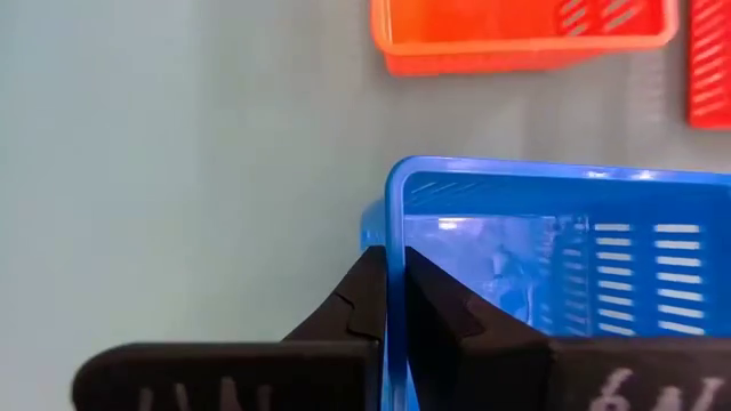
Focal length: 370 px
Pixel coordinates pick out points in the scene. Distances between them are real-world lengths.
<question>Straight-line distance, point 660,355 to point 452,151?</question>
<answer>16.2 cm</answer>
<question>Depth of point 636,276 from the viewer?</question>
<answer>15.5 cm</answer>
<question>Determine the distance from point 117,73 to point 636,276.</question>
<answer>26.0 cm</answer>
